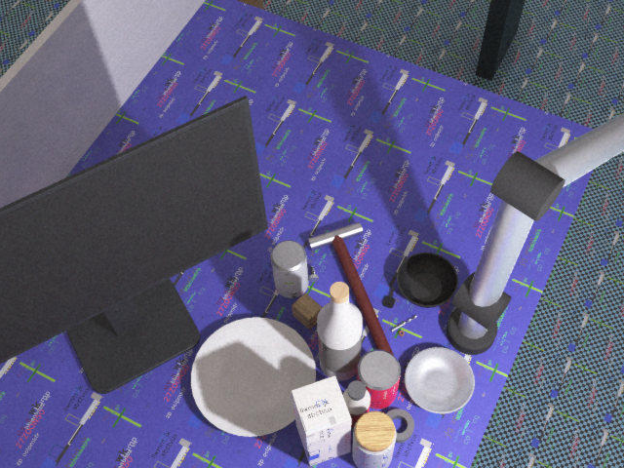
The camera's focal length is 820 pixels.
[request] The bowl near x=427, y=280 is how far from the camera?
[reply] 1.60m
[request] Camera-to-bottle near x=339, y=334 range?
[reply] 1.34m
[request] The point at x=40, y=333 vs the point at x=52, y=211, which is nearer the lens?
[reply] the point at x=52, y=211
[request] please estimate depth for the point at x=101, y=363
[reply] 1.53m
